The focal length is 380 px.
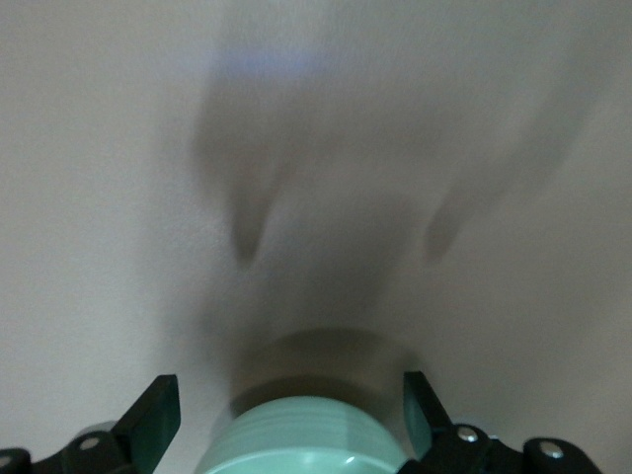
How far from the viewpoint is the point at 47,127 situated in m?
0.161

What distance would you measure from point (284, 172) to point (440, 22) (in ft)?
0.281

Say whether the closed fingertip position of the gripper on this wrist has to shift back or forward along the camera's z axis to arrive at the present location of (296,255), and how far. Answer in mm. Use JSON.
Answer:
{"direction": "forward", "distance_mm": 28}

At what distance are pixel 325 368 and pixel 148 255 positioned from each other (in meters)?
0.117

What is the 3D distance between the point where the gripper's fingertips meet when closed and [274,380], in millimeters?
71

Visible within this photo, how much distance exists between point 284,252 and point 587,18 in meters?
0.156

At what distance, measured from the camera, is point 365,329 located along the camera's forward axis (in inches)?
8.36

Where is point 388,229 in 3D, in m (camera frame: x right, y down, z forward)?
(0.034, -0.004, 0.185)

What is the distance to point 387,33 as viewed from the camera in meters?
0.145

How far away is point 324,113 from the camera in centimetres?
15.9

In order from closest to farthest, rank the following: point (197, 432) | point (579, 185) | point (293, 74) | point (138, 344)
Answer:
point (293, 74), point (579, 185), point (138, 344), point (197, 432)

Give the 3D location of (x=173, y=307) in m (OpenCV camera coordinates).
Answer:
(-0.078, 0.037, 0.205)

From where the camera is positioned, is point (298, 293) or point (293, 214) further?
point (298, 293)

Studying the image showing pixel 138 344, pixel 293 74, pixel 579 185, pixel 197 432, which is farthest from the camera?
pixel 197 432

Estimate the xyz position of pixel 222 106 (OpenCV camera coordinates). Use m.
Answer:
(-0.040, -0.055, 0.158)

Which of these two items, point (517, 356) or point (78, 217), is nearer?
point (78, 217)

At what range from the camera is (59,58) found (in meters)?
0.148

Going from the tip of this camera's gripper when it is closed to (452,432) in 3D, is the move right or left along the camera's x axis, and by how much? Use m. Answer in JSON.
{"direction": "right", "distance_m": 0.048}

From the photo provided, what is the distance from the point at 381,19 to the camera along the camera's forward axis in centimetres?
14.3

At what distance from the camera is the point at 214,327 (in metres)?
0.211

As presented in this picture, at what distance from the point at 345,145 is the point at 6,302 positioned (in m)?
0.195

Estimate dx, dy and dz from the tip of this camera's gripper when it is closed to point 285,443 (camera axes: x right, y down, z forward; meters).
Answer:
(-0.004, 0.034, 0.010)

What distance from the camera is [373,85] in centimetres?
15.4

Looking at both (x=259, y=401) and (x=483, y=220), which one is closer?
(x=483, y=220)

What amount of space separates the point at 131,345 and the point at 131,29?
0.161 meters

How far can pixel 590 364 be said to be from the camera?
0.221 meters

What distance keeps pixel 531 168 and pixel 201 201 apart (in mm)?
151
